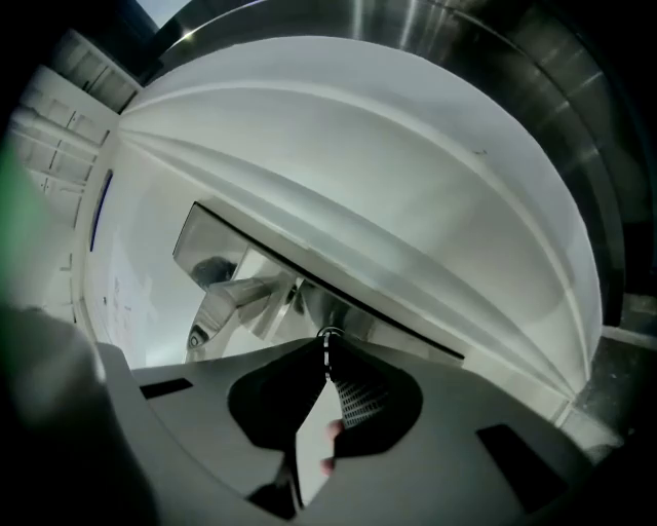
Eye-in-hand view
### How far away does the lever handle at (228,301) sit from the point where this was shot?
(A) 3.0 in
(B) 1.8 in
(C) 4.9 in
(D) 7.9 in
A

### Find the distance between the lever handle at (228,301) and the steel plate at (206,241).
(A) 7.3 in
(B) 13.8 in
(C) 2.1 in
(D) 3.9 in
D

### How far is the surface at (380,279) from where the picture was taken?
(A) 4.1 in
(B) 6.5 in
A

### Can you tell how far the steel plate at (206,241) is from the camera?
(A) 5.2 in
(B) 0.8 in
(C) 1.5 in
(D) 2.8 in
A

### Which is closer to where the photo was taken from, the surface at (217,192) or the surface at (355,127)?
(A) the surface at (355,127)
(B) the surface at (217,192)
A

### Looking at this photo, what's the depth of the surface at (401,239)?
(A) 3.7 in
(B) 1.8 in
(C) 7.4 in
A

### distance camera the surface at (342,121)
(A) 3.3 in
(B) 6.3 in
A

